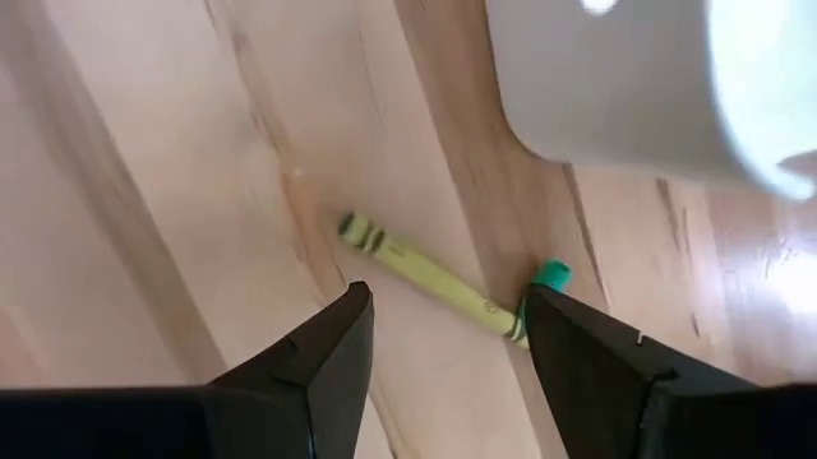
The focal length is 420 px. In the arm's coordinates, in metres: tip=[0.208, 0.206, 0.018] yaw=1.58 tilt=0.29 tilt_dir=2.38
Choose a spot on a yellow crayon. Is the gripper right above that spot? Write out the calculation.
Yellow crayon: pixel (364, 235)
Where the gripper would land: (428, 268)
Offset right in the picture ~ -0.021 m
Offset up in the picture ~ 0.012 m
Picture right, in the arm's axes = (cos(yaw), sin(yaw)) = (cos(1.58), sin(1.58)) = (-0.009, 1.000)
Picture up, in the arm's axes = (-sin(yaw), cos(yaw)) = (-1.000, -0.009)
Move = offset right * picture right + offset up * picture up = -0.021 * (-0.009, 1.000) + 0.012 * (-1.000, -0.009) = (-0.012, -0.021) m
Goal = tip + move = (0.208, 0.206) + (-0.012, -0.021) = (0.196, 0.185) m
Length of the move = sqrt((-0.012)**2 + (-0.021)**2) = 0.024 m
Lined up (within 0.02 m)? 0.024 >= 0.02, so no
